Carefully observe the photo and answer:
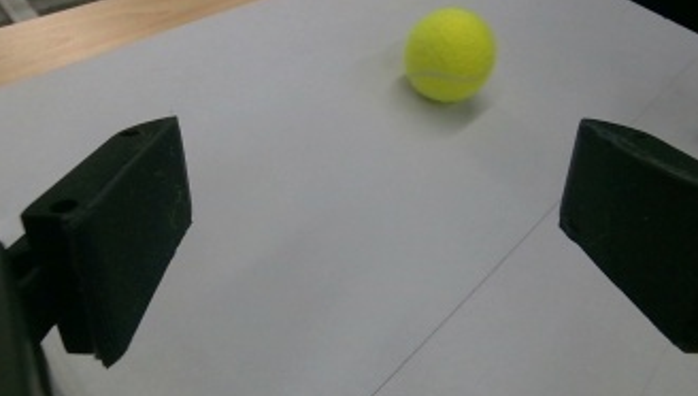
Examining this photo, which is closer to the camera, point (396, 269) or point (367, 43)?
point (396, 269)

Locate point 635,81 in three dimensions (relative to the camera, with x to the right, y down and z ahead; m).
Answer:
(0.261, -0.106, 0.416)

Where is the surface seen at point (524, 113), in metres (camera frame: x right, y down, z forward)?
(0.137, -0.066, 0.359)

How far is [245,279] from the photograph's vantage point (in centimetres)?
23.8

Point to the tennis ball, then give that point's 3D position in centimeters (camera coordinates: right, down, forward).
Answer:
[450, 54], at (6.8, -9.7, 30.8)

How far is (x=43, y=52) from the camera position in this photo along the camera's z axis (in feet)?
1.175

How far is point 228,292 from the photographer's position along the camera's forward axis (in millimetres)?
232

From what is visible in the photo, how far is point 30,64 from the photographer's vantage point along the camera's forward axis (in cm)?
34.8

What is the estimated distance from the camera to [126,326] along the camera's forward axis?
0.077 meters

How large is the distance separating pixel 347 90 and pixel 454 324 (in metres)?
0.188

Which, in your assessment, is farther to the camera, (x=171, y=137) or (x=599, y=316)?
(x=599, y=316)

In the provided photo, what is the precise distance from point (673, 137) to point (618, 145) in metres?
0.362

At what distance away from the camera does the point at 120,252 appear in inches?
2.93

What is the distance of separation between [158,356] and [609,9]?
0.548m

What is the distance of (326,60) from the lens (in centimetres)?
36.4

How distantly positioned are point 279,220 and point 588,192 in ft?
0.635

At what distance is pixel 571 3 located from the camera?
0.492 meters

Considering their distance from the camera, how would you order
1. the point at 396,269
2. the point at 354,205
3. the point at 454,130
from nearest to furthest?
the point at 396,269 → the point at 354,205 → the point at 454,130
